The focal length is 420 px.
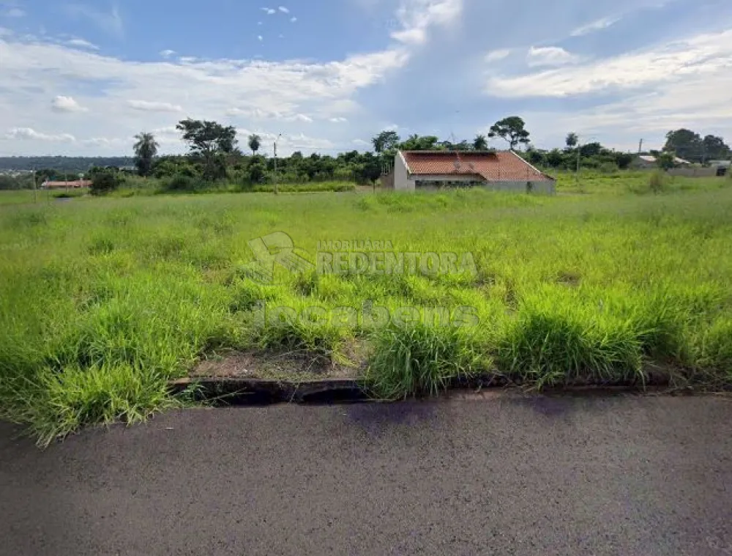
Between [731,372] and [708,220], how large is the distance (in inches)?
236

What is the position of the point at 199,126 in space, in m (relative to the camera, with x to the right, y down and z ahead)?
(-15.34, -13.96, 38.50)

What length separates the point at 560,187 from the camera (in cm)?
2709

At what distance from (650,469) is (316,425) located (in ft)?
4.69

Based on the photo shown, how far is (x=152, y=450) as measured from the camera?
185cm

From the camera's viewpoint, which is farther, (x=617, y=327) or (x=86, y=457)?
(x=617, y=327)

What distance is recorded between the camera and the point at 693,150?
159 ft

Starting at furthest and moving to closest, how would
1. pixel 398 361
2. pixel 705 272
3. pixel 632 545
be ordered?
1. pixel 705 272
2. pixel 398 361
3. pixel 632 545

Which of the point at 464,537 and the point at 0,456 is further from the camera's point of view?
the point at 0,456

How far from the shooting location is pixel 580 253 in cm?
514

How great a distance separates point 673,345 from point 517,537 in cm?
179

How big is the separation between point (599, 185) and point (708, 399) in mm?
26928

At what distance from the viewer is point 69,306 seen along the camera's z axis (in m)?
3.03

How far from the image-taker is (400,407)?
2.15m

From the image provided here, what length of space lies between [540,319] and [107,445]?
237cm

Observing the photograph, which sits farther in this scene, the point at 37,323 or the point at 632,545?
the point at 37,323

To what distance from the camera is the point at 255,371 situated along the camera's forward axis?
8.02 ft

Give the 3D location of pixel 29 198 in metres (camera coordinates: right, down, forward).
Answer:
(-4.26, -1.00, 5.29)

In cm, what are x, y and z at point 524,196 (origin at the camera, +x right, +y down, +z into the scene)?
(555, -285, 1465)

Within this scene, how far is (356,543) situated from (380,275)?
9.92ft

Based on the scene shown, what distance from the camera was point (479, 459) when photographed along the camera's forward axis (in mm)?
1766

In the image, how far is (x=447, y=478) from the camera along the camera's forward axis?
1661 millimetres

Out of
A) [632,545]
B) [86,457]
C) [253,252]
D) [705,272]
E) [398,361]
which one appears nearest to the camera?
[632,545]
